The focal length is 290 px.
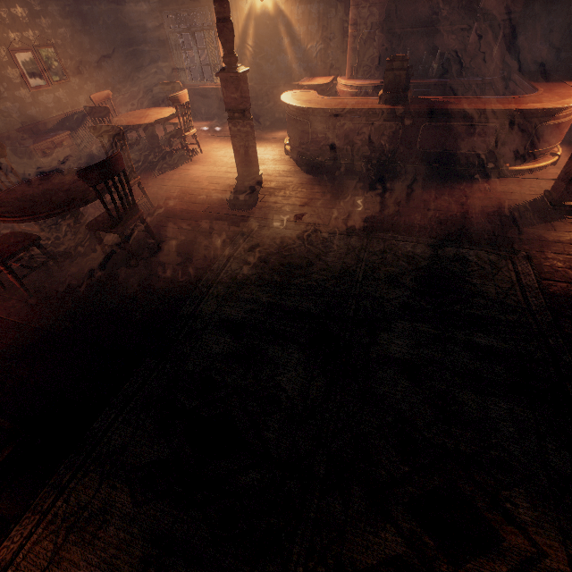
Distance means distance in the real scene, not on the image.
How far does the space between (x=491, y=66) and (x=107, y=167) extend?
7258 millimetres

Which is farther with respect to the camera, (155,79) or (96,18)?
(155,79)

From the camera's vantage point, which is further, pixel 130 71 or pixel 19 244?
pixel 130 71

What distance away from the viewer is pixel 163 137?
7570 mm

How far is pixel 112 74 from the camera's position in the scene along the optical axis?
739 centimetres

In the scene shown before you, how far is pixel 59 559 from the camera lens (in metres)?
1.63

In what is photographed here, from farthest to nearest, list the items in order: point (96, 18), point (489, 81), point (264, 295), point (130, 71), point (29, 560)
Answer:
point (130, 71), point (96, 18), point (489, 81), point (264, 295), point (29, 560)

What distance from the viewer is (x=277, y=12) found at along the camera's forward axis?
6.37 metres

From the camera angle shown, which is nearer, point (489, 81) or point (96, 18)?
point (489, 81)

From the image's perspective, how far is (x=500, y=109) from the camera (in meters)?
4.05

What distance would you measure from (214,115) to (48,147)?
4350mm

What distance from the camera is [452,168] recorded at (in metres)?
4.76

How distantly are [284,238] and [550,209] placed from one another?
347 centimetres

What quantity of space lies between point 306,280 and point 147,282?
1.86 metres

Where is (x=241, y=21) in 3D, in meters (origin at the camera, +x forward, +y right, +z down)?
(6.69, -1.04, -6.18)

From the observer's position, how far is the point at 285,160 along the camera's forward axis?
19.0 ft

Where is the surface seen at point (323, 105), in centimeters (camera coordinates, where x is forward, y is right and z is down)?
(484, 63, -305)

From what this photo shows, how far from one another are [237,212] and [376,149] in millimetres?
2727

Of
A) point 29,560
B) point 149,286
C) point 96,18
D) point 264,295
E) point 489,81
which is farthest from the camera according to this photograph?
point 96,18

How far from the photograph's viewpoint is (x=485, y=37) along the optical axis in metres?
5.61

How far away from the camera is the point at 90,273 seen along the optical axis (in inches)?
141

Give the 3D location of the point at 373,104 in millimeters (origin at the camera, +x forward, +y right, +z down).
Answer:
(4734, 1443, -3011)

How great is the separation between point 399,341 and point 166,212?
3939mm
